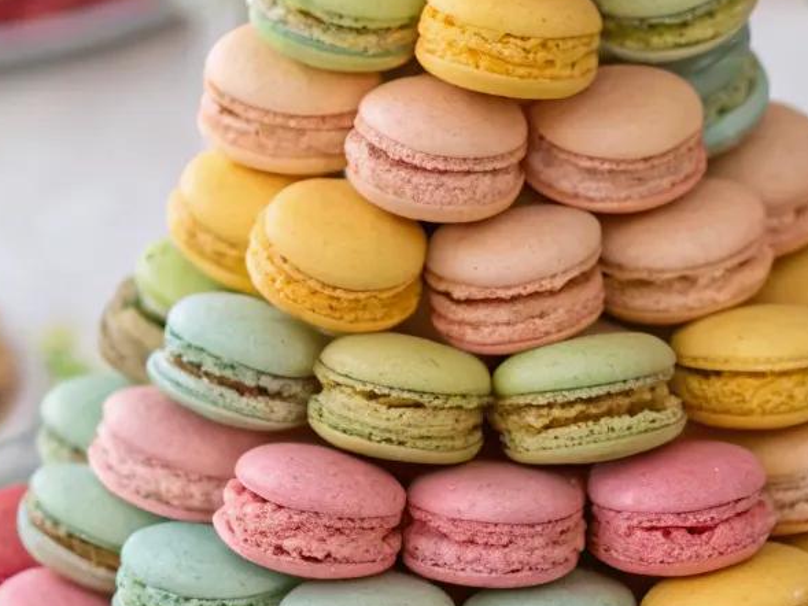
Input: What depth would a depth sensor at the camera report for the green macaron at (586, 401)? Give it in cm. Number only.
Output: 87.6
Input: For this image, determine the depth of the surface at (604, 402). Give it in cm. Number only.
Output: 87.7
Input: So how far away from us is the surface at (224, 236) in this picture? Give it in cm. Number only.
Output: 90.9
Input: Give me the range from the camera to the surface at (347, 114). Give it in cm. Number only.
Output: 90.0
